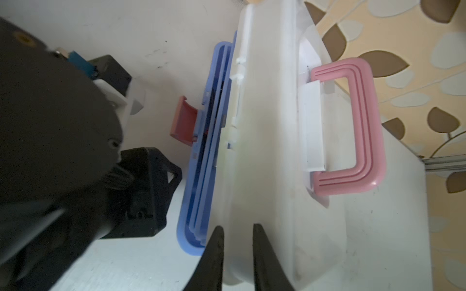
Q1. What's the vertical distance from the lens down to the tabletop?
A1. ~264 mm

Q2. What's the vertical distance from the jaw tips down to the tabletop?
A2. ~167 mm

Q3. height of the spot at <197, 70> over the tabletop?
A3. ~0 mm

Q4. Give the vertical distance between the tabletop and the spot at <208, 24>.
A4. ~0 mm

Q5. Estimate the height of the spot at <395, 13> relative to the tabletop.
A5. ~157 mm

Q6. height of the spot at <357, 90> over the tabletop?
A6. ~193 mm

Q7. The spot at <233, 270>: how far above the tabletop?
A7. ~165 mm

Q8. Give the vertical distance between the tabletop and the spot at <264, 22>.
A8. ~176 mm

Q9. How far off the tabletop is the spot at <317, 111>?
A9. ~169 mm

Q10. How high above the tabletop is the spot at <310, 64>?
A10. ~164 mm

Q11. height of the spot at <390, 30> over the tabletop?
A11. ~137 mm

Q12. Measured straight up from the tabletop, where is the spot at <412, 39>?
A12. ~152 mm

